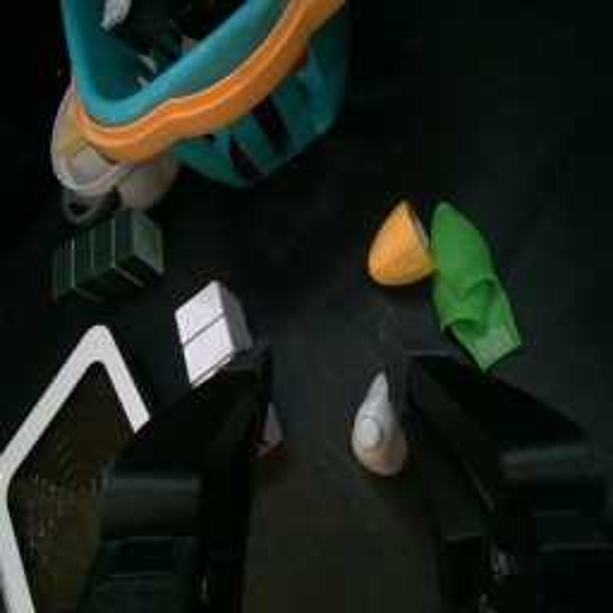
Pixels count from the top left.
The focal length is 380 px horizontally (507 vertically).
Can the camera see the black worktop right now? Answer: Yes
